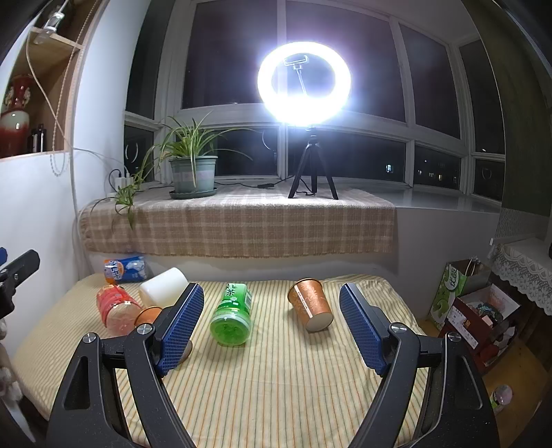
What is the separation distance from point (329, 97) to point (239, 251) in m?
0.455

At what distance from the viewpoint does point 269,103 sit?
1.674ft

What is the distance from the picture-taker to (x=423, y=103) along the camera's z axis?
1.048 meters

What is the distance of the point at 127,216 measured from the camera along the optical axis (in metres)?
0.460

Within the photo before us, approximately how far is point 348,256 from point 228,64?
1.257m

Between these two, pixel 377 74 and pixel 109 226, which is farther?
pixel 377 74

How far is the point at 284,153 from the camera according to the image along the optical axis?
114.0 centimetres

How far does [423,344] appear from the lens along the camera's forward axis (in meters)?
0.061

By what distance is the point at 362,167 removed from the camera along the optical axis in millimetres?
1226

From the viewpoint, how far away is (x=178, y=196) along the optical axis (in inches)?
21.03

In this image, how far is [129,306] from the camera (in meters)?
0.275

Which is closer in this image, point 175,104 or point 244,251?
point 244,251

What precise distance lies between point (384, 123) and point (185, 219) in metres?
1.304

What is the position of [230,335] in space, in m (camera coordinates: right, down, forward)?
(-0.065, 0.164, 0.293)

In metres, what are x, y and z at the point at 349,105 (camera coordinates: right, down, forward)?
(0.481, -0.768, 1.100)

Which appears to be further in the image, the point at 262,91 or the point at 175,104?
the point at 175,104

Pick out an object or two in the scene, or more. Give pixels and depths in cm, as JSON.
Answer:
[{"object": "green plastic tea bottle", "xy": [232, 318], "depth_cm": 28.9}, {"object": "yellow striped cloth-covered table", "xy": [276, 386], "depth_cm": 22.9}]

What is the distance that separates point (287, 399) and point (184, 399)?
136 mm
